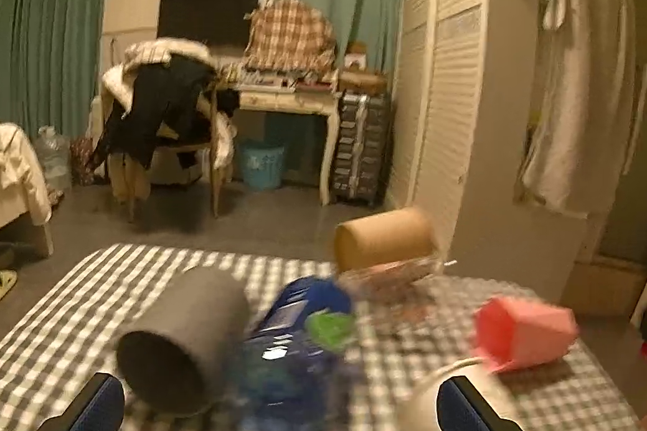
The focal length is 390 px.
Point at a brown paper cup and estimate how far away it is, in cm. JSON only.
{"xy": [402, 234], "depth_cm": 38.2}
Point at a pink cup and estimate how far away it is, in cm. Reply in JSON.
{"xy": [519, 332], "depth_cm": 26.7}
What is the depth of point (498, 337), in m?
0.295
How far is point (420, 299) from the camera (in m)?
0.316
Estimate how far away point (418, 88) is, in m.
1.816
